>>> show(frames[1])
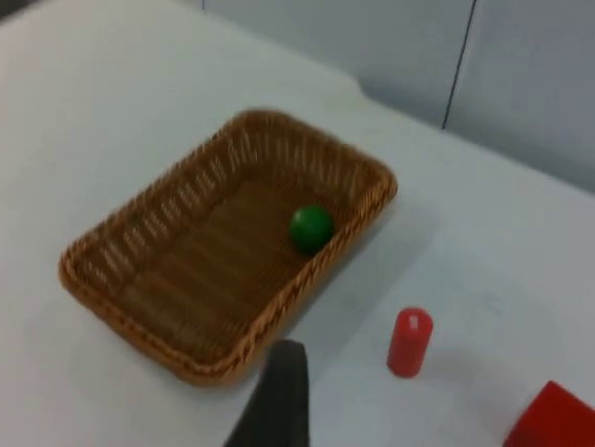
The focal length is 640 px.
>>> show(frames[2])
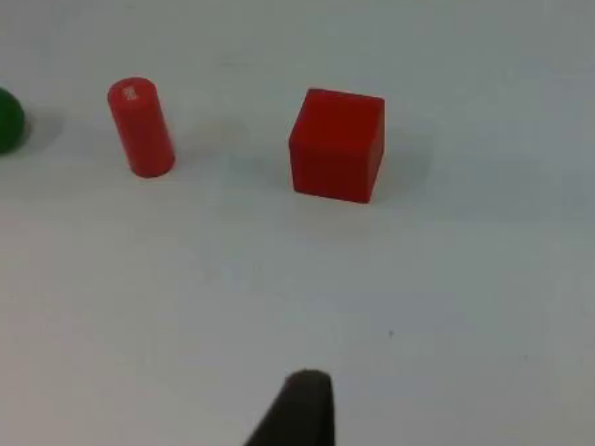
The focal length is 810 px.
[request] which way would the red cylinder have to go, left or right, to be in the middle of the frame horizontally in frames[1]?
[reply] left
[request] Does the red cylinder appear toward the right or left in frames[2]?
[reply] left
